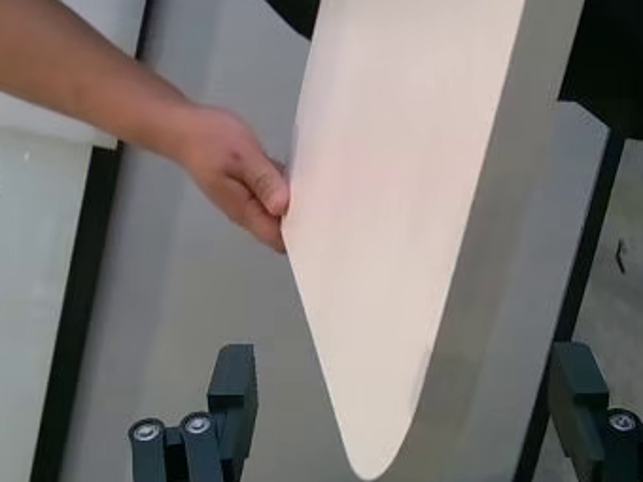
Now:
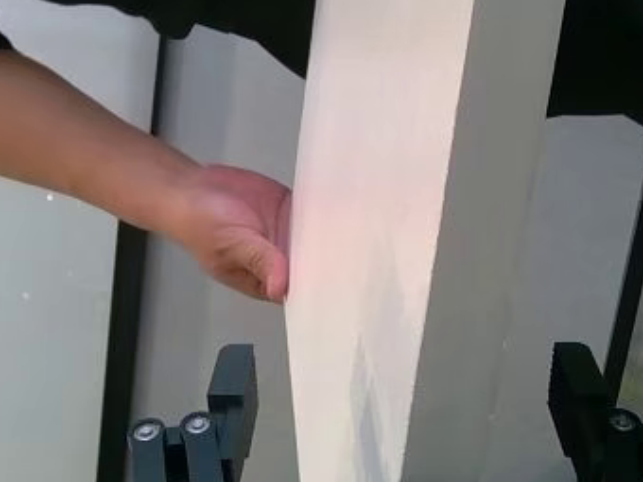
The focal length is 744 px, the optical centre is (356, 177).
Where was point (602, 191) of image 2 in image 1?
[547, 216]
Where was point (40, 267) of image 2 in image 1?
out of view
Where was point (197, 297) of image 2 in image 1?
[151, 288]
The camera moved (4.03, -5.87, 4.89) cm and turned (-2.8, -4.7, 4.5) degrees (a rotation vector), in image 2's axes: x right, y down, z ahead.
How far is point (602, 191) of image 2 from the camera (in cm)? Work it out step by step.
Match in image 1: (547, 216)
Lens distortion: small
With the camera's turn undone = (547, 216) rotated by (2.8, 4.7, -4.5) degrees = (614, 162)
Parallax in y = 162 − 191 = -29 px
Pixels from centre = 162 − 177 = -15 px
Depth = (focal length × move down − pixels from centre × move ahead) / parallax = (744 × (-5.87) − (-15) × 4.89) / (-29) = (-4367.28 − (-73.35)) / (-29) = -4293.93 / (-29) = 148.1 cm
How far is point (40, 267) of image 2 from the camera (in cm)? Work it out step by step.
Match in image 1: out of view, so can't triangulate
Depth by eye ≈ 135.6 cm
